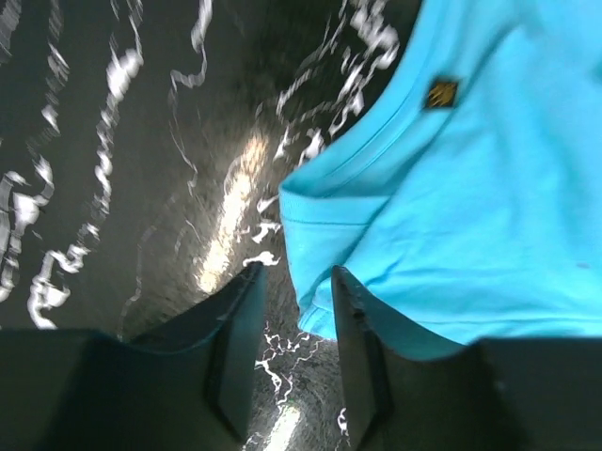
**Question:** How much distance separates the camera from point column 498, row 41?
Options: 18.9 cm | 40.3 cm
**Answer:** 18.9 cm

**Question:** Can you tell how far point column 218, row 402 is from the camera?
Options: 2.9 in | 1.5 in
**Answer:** 2.9 in

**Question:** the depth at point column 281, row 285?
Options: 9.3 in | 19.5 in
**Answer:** 9.3 in

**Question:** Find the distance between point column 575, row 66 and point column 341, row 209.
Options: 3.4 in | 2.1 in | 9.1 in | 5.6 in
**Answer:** 5.6 in

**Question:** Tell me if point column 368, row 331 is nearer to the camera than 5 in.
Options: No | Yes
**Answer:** Yes

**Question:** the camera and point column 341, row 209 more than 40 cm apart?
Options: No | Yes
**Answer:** No

